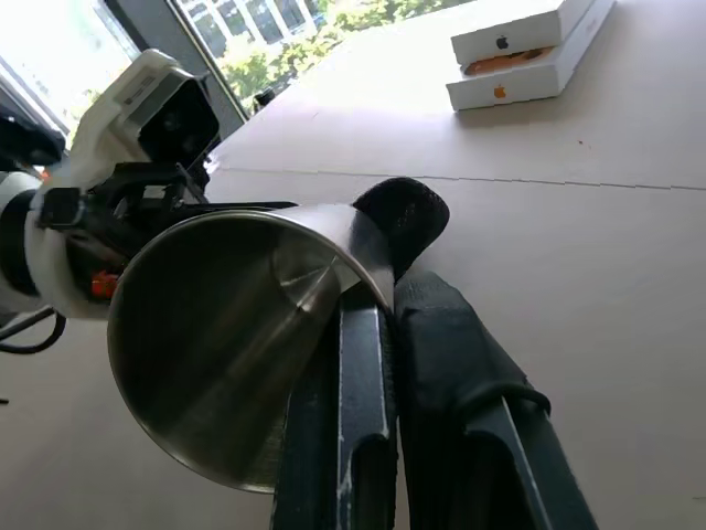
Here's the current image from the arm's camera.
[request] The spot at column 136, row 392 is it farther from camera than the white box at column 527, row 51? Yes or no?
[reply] no
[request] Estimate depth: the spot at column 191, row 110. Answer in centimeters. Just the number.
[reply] 20.3
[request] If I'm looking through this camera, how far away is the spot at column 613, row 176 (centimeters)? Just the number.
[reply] 25.4
